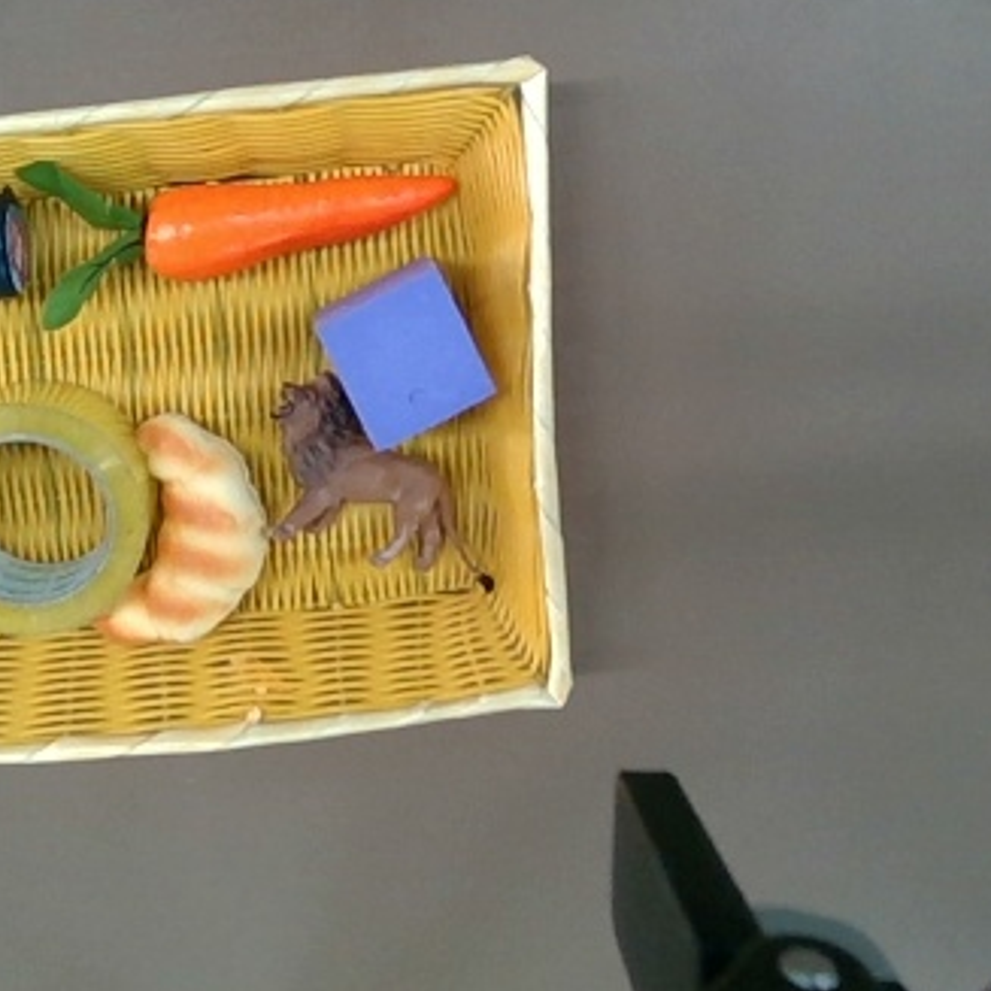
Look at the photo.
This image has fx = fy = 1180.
Question: From this photo, how wide is the purple foam cube at (407,353)? No need to be exact.
Answer: Approximately 6 cm

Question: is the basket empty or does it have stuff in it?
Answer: The basket has several items in it.

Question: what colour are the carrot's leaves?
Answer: The carrot's leaves are green.

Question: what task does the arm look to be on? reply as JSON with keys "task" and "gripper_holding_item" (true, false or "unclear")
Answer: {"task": "probably picking items from or placing items into a basket", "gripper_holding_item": "unclear"}

